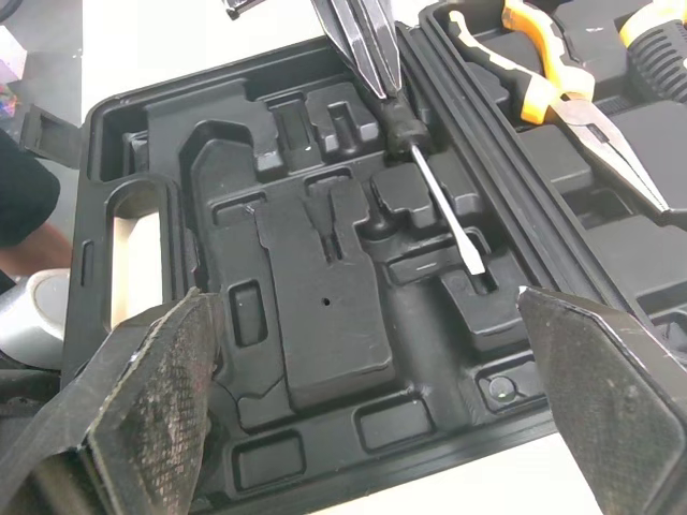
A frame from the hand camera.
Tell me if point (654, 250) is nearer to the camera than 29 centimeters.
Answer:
Yes.
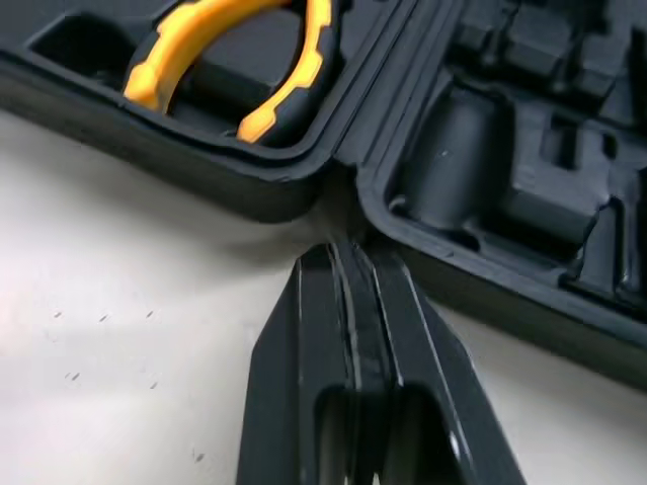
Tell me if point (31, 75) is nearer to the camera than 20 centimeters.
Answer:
Yes.
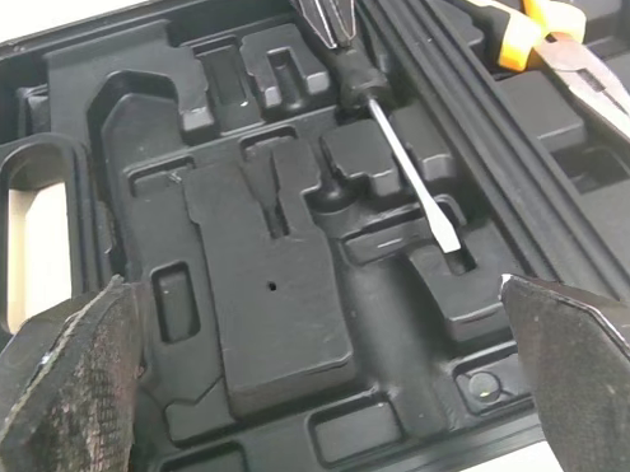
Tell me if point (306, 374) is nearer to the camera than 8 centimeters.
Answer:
No.
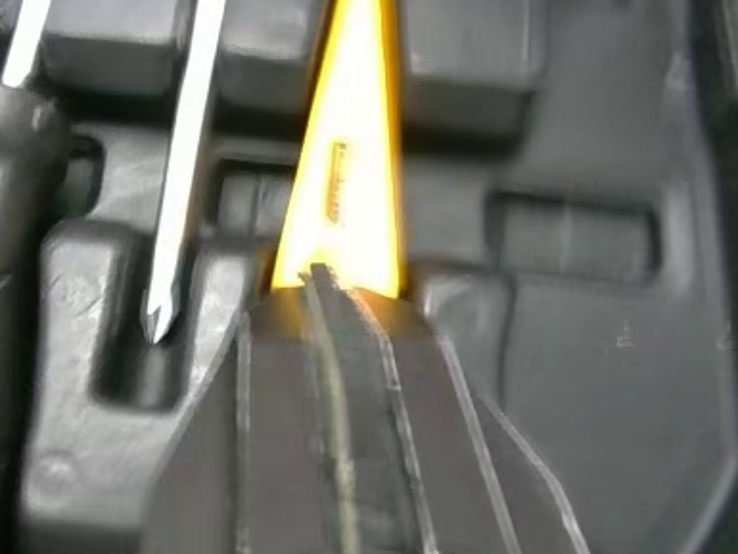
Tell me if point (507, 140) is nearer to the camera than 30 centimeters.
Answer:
Yes.
